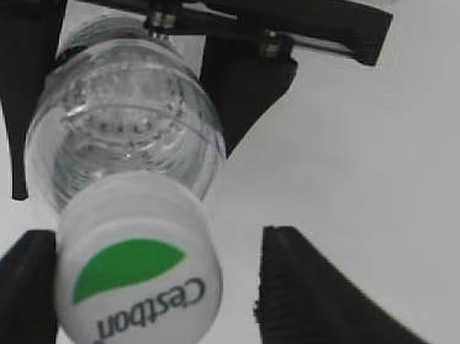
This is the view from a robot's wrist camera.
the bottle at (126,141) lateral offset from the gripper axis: Left by 0.9 centimeters
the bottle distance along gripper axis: 4.3 centimeters
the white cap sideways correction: Left by 0.5 centimeters
